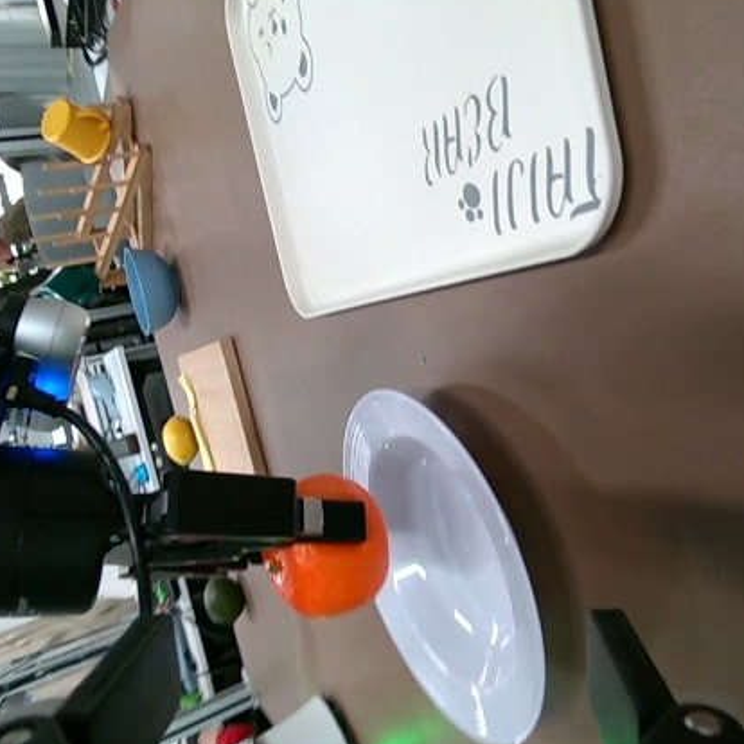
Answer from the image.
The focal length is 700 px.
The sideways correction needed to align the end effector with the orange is 2.1 inches left.
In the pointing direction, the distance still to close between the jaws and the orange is 9.5 inches.
